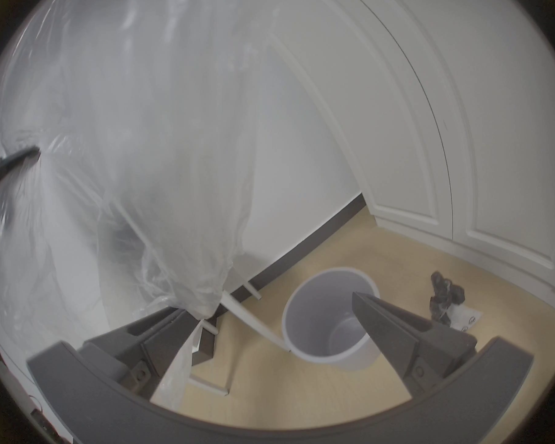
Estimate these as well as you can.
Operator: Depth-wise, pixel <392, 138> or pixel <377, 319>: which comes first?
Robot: pixel <377, 319>
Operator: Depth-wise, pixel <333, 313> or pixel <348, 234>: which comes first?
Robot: pixel <333, 313>
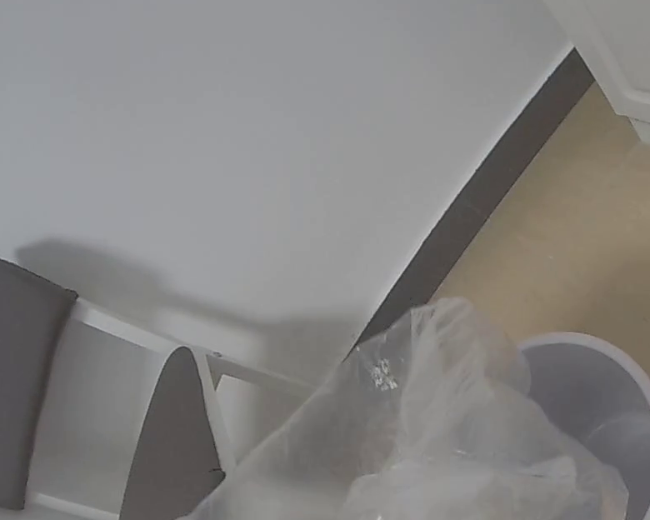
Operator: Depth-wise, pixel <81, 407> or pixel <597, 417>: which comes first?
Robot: pixel <597, 417>
